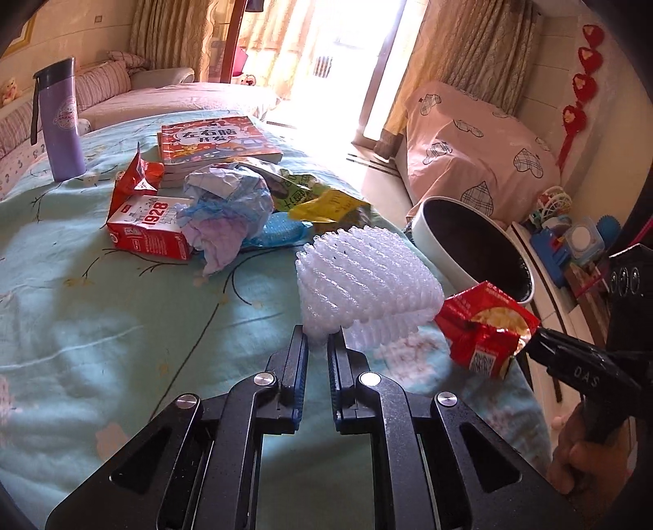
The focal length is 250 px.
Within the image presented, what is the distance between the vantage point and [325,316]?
0.106 metres

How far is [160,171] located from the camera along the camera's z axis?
22.1 centimetres

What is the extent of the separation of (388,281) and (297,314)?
89mm

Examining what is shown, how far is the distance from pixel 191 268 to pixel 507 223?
4.781ft

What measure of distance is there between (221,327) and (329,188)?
0.199 meters

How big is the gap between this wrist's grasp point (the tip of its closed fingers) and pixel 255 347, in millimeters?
51

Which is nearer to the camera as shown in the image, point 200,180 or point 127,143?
point 200,180

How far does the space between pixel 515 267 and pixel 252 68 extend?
12.476ft

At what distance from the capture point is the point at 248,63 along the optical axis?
2544 millimetres

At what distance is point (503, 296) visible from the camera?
14.1 cm

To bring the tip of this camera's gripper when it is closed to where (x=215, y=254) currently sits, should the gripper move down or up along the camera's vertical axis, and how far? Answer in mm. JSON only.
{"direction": "up", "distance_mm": 45}

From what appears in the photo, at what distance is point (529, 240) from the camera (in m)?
0.898

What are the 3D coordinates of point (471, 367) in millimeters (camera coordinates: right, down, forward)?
(98, 62, 125)

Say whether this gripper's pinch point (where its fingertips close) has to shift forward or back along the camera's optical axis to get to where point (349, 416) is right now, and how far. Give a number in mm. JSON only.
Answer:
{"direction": "back", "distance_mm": 65}

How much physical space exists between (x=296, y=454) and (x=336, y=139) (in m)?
2.351

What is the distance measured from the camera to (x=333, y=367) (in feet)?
0.282

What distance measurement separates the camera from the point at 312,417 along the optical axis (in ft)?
0.433

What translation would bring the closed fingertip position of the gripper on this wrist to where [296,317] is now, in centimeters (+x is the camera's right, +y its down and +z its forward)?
(-1.3, 0.2, 5.1)

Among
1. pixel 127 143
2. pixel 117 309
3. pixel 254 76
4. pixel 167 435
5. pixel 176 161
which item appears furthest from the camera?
pixel 254 76

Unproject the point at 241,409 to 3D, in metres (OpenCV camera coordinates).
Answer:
(-0.021, 0.041, 0.063)

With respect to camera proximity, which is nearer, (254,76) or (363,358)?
(363,358)

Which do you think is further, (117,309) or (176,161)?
(176,161)

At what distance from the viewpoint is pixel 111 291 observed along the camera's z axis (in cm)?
15.3

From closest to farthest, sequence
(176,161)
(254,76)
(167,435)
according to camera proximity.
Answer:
(167,435)
(176,161)
(254,76)

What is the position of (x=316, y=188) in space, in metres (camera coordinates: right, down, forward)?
(0.002, -0.092, 0.279)

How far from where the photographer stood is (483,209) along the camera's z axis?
3.480ft

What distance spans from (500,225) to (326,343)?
55.75 inches
